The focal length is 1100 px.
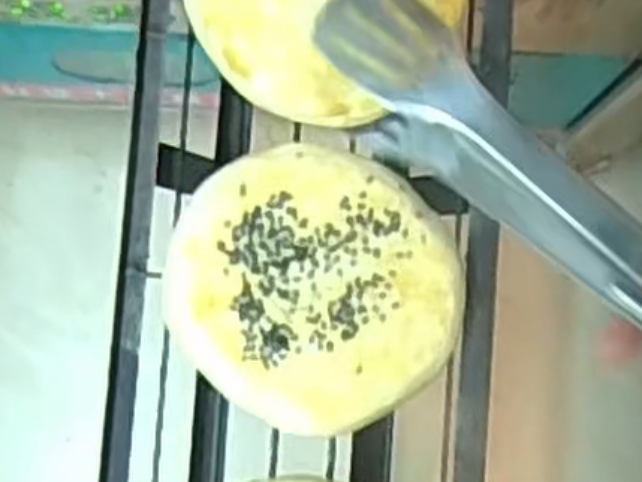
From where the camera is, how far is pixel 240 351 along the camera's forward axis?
17.15 inches

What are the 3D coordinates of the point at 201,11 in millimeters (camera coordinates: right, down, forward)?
(-49, -94, 455)

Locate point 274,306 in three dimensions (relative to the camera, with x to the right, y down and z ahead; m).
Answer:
(-0.018, 0.026, 0.438)

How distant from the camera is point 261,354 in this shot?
43.6 centimetres

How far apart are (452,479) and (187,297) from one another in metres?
0.140

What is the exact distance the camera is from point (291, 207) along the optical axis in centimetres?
44.1

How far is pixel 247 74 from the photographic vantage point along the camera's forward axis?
447mm

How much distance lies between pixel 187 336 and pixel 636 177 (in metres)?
0.812

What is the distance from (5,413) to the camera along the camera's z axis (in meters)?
1.152

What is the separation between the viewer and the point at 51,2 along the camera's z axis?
2.455 feet

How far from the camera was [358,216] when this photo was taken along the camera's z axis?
1.450 feet

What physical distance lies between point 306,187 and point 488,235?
9.0cm

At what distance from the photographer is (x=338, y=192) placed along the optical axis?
442 millimetres

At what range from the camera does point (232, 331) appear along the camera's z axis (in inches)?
17.15

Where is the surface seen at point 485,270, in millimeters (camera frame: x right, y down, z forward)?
(72, 13, 482)
